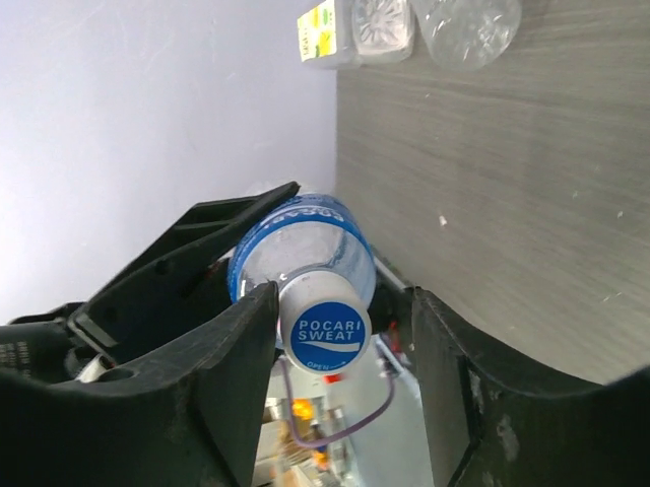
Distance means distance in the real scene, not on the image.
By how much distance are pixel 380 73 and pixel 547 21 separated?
0.265 metres

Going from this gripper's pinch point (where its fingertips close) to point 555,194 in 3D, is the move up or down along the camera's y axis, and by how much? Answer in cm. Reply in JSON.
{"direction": "up", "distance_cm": 5.2}

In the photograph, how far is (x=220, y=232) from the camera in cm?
23.1

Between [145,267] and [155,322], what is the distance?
3.4 centimetres

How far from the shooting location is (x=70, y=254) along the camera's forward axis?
2.378 ft

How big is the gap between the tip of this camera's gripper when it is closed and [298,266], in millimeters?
28

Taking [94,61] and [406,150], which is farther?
[94,61]

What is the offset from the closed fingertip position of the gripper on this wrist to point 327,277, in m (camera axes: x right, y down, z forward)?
(-0.006, -0.006, -0.002)

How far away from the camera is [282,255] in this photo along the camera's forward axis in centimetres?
17.5

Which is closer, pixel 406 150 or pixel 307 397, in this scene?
pixel 406 150

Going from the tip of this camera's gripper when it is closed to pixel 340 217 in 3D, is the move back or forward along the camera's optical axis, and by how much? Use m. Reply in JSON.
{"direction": "forward", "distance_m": 0.041}

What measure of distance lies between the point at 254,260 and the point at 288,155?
602 millimetres

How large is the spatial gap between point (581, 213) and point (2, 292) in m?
0.817

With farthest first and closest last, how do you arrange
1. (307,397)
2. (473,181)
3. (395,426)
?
(307,397)
(395,426)
(473,181)

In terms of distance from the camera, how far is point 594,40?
9.93 inches

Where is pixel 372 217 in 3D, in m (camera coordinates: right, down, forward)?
(0.067, -0.036, 0.610)

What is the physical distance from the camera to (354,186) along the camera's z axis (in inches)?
25.83

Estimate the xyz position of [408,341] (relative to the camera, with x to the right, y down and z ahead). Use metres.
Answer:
(0.104, 0.121, 0.535)

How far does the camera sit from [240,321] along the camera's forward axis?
0.354 ft

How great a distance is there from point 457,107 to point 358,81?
23.7 centimetres

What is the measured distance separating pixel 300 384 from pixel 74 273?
501mm

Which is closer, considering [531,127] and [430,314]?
[430,314]

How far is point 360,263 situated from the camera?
0.178 m

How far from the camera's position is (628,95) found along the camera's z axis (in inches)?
9.31

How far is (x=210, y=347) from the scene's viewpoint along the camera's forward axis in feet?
0.296

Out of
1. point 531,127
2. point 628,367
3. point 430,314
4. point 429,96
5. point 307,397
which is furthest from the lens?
point 307,397

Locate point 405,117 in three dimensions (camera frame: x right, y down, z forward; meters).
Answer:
(0.090, -0.141, 0.485)
